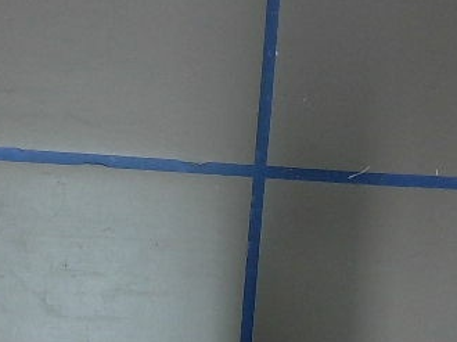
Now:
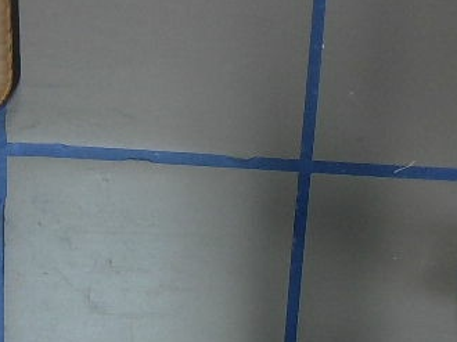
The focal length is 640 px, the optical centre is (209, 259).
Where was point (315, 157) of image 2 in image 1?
[269, 162]
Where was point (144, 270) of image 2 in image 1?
[100, 274]
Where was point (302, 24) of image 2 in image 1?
[256, 30]
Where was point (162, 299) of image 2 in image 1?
[118, 303]
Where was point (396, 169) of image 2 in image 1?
[351, 175]
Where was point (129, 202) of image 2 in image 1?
[84, 206]
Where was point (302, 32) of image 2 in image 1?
[256, 39]
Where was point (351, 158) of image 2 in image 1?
[305, 164]
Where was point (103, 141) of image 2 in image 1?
[58, 146]
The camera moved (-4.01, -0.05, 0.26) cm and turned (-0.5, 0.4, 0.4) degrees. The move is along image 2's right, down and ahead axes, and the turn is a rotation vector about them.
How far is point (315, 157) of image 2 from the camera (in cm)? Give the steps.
Match in image 1: (269, 162)
Lens distortion: small
With the camera's turn undone = (269, 162) rotated by (0.5, -0.4, -0.4) degrees = (264, 156)
Disparity in x = 264 - 315 = -51 px
Pixels from centre = 264 - 209 = 55 px
Depth = (focal length * move right - pixels from centre * move ahead) / disparity = (640 * (-4.01) - 55 * 0.26) / (-51) = (-2566.4 - 14.3) / (-51) = -2580.7 / (-51) = 50.6 cm
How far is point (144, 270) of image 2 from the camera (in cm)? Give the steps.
Match in image 1: (100, 274)
Lens distortion: small
With the camera's turn undone = (100, 274) rotated by (0.5, -0.4, -0.4) degrees = (96, 269)
Disparity in x = 96 - 144 = -48 px
Pixels from centre = 96 - 209 = -113 px
Depth = (focal length * move right - pixels from centre * move ahead) / disparity = (640 * (-4.01) - (-113) * 0.26) / (-48) = (-2566.4 - (-29.38)) / (-48) = -2537.02 / (-48) = 52.9 cm
